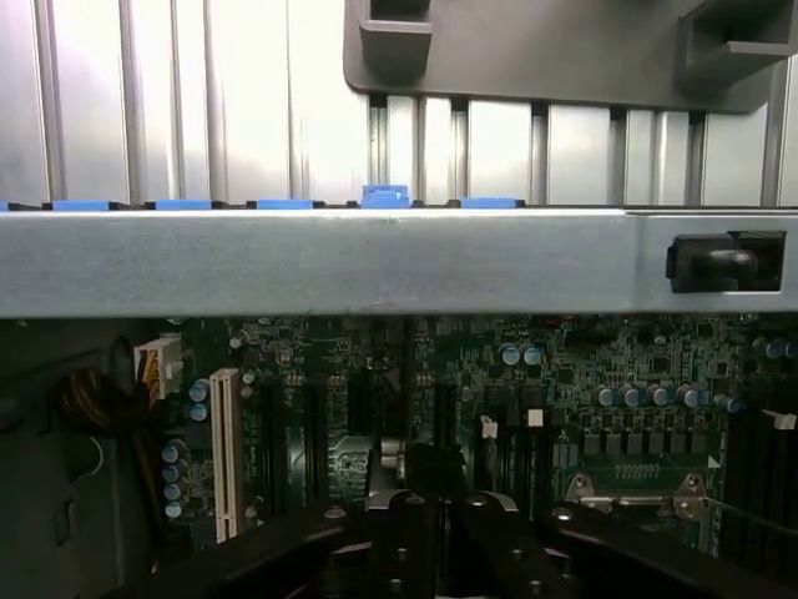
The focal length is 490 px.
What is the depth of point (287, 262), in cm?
7.7
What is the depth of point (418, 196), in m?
0.242
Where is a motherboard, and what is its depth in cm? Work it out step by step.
Location: (600, 412)
Edges: (163, 434), (726, 434)
Size in the image = 726 - 163 = 563 px
Real size ≈ 27.2 cm
Distance from the camera = focal length · real size / size in the image = 490 · 27.2 / 563 = 23.7 cm
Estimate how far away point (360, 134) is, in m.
0.239
